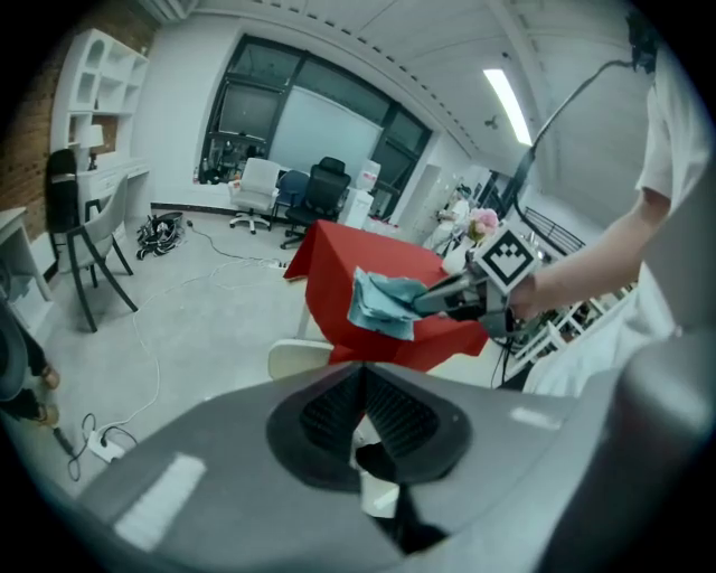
Which is farther out, the spot at x=303, y=264 or the spot at x=420, y=190? spot at x=420, y=190
Does the spot at x=313, y=161 appear closer to the camera than the spot at x=369, y=221 in this picture? Write 1 for yes and 0 for no. 1
Please report the distance between the lens and the spot at x=379, y=195. I need it in feet. A rough figure will do. Just the number. 11
What distance is there between the spot at x=490, y=348 and the spot at x=420, y=190? I need it in feet. A rough figure will do. Just the number. 10
Give me the depth of the spot at x=386, y=153. I need it in feet. A rough figure will do. Just the number. 9
Distance, the spot at x=379, y=195 to the spot at x=313, y=161? I need it in feet. A rough figure will do. Just the number. 5
